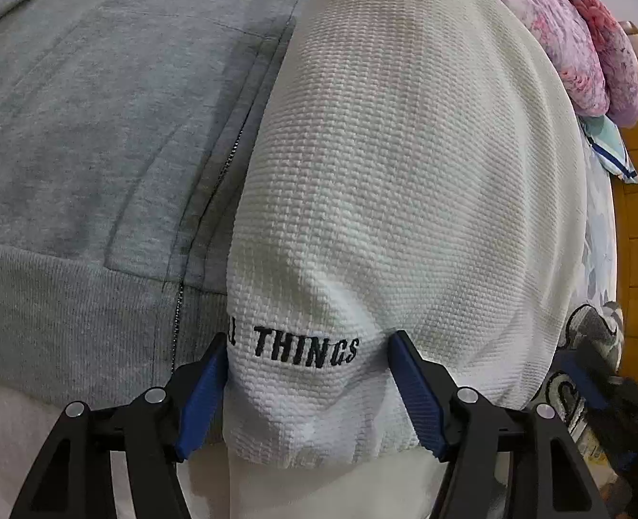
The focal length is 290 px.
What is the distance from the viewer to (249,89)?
12.3cm

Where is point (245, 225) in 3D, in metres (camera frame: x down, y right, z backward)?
(-0.012, -0.025, -0.098)

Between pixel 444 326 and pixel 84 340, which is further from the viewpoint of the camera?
pixel 444 326

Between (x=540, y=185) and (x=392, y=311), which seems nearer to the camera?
(x=392, y=311)

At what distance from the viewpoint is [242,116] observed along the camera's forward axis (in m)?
0.122

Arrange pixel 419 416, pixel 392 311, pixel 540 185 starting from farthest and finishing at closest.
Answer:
pixel 540 185
pixel 392 311
pixel 419 416

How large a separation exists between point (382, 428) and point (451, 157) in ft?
0.398

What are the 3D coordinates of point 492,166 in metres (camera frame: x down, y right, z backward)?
(-0.043, 0.079, -0.113)

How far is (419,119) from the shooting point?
0.093 meters

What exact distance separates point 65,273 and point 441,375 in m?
0.149

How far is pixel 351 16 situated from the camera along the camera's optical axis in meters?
0.088

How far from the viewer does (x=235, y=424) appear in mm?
101

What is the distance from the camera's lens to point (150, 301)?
0.103 metres

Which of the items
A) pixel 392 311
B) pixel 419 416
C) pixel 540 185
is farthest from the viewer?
pixel 540 185

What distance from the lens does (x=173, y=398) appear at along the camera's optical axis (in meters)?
0.072

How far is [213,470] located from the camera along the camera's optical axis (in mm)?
113

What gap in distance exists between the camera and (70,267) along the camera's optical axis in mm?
88

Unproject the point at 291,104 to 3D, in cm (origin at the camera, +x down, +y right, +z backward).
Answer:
(-5.5, -1.0, -9.4)

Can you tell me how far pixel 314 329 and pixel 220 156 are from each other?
8.3cm

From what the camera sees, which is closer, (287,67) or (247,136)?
(287,67)

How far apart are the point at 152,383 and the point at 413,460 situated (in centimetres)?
18.2

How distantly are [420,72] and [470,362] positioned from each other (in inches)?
5.82

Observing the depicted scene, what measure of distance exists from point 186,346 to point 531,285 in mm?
204
